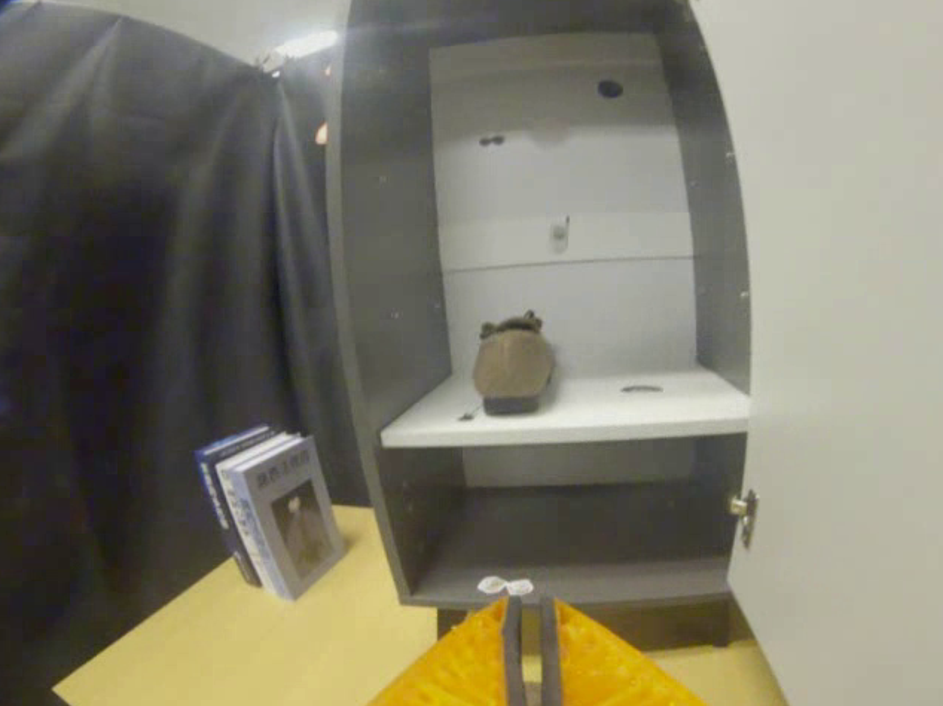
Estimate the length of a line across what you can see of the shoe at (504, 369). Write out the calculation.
True size ~ 8.1 cm
Endpoints: (473, 378), (556, 355)
Apparent size = sqrt((556 - 473)**2 + (378 - 355)**2) = 86 px
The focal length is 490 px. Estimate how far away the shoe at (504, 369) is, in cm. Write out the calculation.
Distance = focal length * true size / apparent size = 490 * 8.1 / 86 = 46.2 cm
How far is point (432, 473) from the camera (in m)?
0.575
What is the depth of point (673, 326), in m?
0.642
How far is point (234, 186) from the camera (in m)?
0.754
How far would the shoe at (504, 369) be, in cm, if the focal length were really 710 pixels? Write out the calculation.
Distance = focal length * true size / apparent size = 710 * 8.1 / 86 = 66.9 cm
